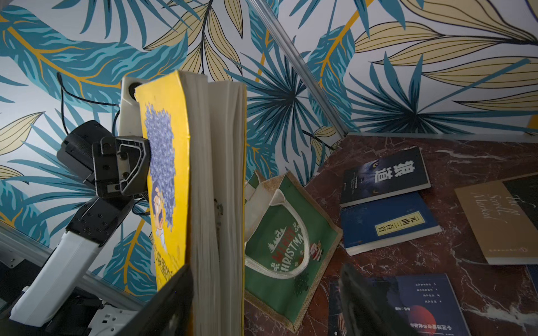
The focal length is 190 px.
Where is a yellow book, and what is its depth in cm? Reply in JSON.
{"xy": [193, 112], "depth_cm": 10.0}
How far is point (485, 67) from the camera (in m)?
0.364
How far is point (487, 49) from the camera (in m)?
0.346
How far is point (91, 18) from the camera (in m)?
0.516
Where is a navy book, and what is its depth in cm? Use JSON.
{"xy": [385, 222], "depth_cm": 43.5}
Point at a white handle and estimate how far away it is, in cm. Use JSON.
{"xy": [279, 198], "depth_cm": 40.3}
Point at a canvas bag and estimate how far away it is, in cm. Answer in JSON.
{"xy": [292, 233], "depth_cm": 43.7}
